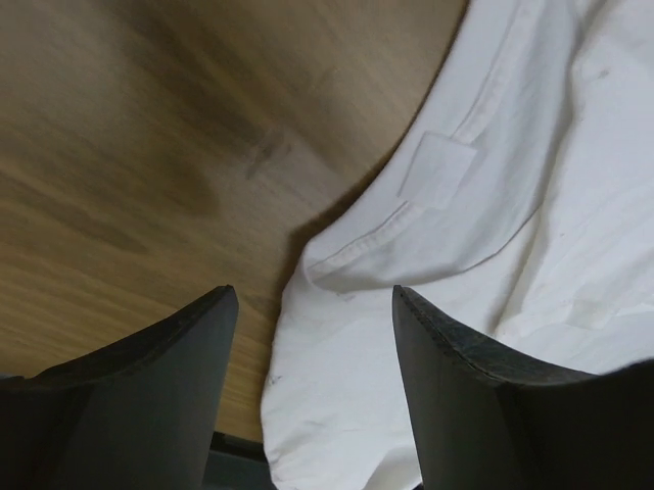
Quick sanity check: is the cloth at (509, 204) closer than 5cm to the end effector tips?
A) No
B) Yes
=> A) No
